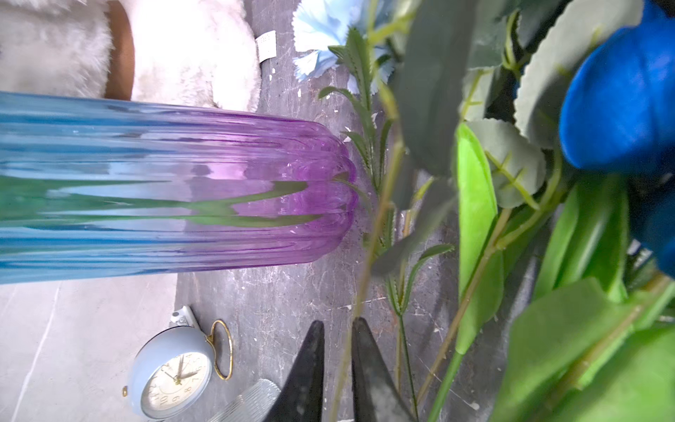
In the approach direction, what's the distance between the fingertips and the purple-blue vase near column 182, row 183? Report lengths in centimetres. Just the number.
3.8

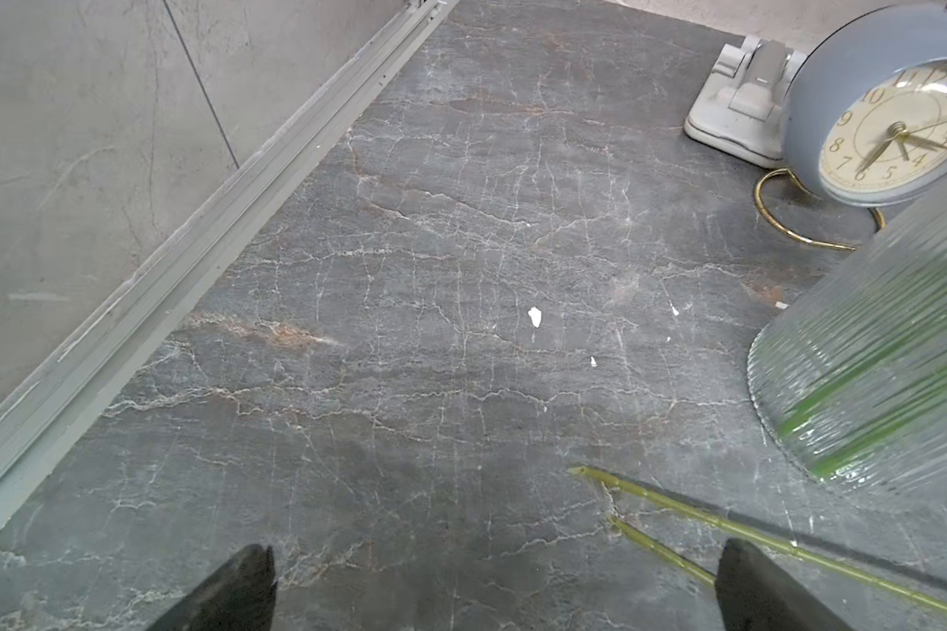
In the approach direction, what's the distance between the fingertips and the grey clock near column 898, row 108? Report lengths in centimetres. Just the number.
17.3

